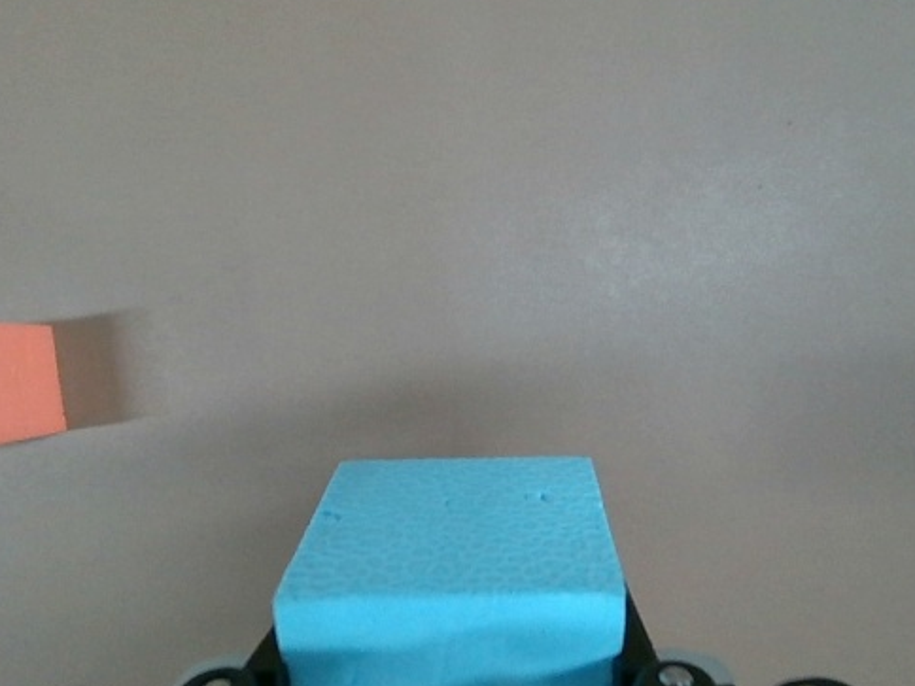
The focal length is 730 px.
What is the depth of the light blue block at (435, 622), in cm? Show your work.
True size: about 5.6 cm
Opposite edges: (275, 622), (622, 622)
Apparent size = 622 - 275 = 347 px
Distance from the camera = focal length * true size / apparent size = 730 * 5.6 / 347 = 11.8 cm
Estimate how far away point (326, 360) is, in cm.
39.4
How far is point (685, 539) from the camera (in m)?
0.387
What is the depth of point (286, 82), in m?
0.392
